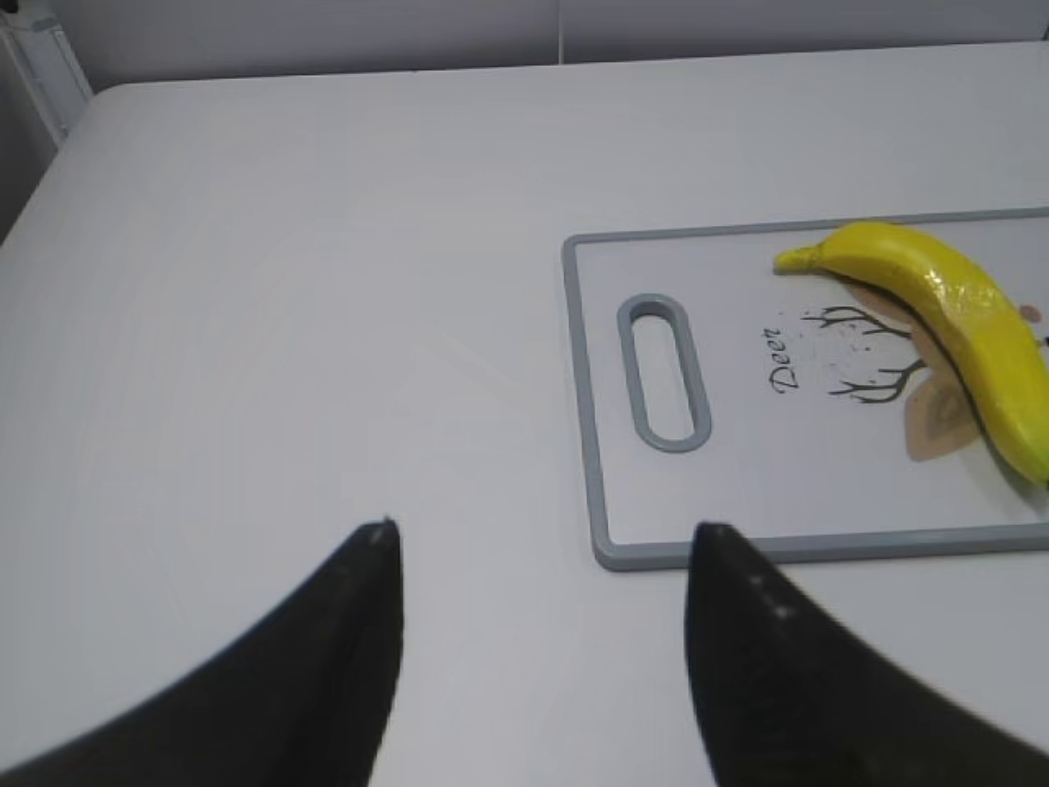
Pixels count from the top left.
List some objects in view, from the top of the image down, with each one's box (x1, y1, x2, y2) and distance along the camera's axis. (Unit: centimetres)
white cutting board: [565, 216, 1049, 544], 41.5 cm
yellow banana: [774, 221, 1049, 484], 39.8 cm

